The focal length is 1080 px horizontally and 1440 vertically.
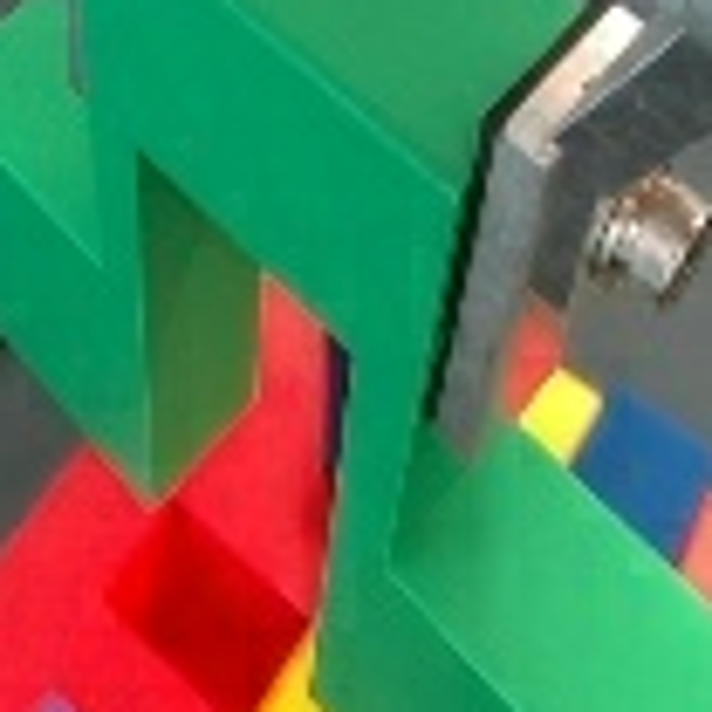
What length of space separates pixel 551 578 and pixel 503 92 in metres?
0.063

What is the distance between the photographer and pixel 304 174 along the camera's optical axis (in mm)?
136

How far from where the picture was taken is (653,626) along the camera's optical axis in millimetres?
166

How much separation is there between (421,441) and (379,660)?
39 millimetres

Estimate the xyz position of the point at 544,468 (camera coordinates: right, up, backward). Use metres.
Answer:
(0.030, -0.014, -0.178)

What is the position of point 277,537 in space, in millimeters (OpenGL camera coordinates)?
(-24, -41, -321)

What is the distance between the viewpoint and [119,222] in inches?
6.88

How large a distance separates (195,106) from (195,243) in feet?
0.136

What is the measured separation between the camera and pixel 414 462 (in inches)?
6.08

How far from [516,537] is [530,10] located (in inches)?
2.47

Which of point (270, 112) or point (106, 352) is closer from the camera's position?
point (270, 112)

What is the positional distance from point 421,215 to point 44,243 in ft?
0.329

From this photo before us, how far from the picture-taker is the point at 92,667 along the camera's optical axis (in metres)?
0.298

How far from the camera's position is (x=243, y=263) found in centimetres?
20.2

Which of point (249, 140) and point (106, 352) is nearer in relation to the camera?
point (249, 140)

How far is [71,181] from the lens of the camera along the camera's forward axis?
0.650ft

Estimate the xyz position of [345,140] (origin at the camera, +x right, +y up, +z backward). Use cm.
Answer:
(-0.1, 1.9, -12.8)

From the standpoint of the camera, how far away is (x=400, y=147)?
0.123 metres

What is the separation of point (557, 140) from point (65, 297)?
11.7cm

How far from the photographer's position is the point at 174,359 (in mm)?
197
